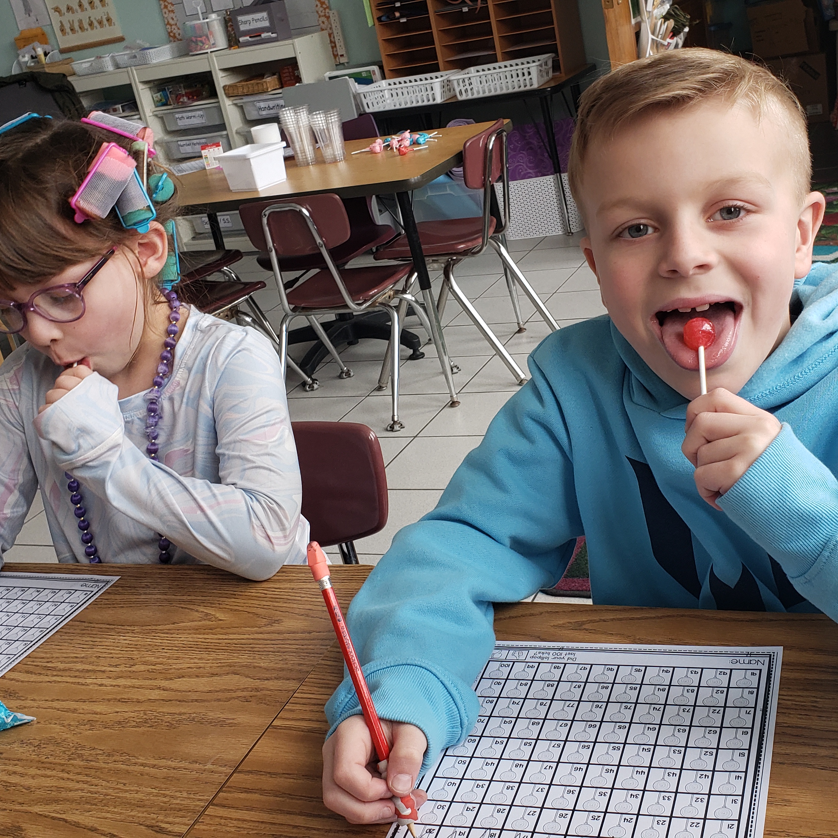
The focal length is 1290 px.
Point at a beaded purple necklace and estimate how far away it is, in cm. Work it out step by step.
Location: (152, 436)
Edge pixels: (95, 564), (181, 305)
Apparent span = √((181 - 95)² + (564 - 305)²) = 273 px
Physical span ≈ 25.3 cm
Distance = focal length · physical span / apparent span = 1290 · 25.3 / 273 = 119.5 cm
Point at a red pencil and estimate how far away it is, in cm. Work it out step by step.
Location: (358, 682)
Edge pixels: (311, 541), (415, 837)
Apparent span = √((415 - 311)² + (837 - 541)²) = 314 px
Physical span ≈ 17.4 cm
Distance = focal length · physical span / apparent span = 1290 · 17.4 / 314 = 71.5 cm
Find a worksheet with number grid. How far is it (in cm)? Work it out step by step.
Location: (612, 743)
Edge pixels: (424, 779), (773, 722)
Apparent span = √((773 - 424)² + (779 - 722)²) = 354 px
Physical span ≈ 20.6 cm
Distance = focal length · physical span / apparent span = 1290 · 20.6 / 354 = 75.1 cm
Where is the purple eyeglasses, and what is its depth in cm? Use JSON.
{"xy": [38, 303], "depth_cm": 109.3}
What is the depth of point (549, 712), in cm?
79.1
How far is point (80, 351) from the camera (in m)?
1.131
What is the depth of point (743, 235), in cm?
79.5
